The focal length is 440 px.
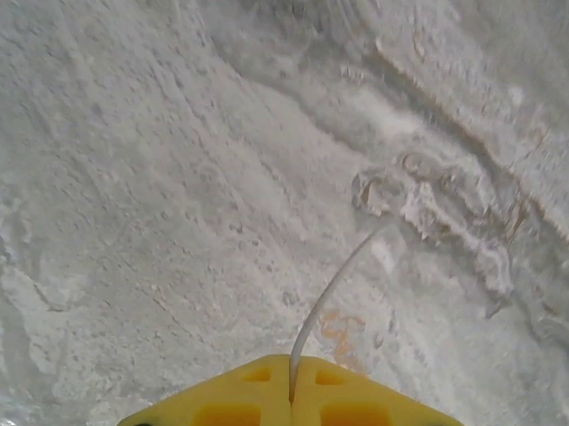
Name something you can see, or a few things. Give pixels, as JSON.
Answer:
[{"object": "pale thin wire", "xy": [310, 320]}]

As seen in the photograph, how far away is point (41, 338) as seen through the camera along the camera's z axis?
153 mm

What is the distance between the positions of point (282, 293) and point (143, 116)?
9.0cm

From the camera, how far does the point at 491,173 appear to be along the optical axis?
0.727 ft

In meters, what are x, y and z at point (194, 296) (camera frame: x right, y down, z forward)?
(-0.035, 0.033, 0.171)

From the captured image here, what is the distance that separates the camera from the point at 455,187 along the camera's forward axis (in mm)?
214

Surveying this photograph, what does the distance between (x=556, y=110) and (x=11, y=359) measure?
0.918 feet

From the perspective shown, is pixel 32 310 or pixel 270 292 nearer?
pixel 32 310

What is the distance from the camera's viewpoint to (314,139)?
190 millimetres

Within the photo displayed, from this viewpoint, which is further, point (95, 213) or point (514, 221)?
point (514, 221)

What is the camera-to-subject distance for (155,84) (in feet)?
0.556

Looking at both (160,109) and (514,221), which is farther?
(514,221)

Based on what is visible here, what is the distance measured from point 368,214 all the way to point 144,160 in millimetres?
99

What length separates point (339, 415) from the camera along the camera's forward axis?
0.233 feet

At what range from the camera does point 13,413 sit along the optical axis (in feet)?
0.490

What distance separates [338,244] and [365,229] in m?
0.015

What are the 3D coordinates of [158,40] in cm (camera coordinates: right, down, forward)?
(-4.9, -6.7, 17.0)

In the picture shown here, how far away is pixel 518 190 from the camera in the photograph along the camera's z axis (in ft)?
0.744
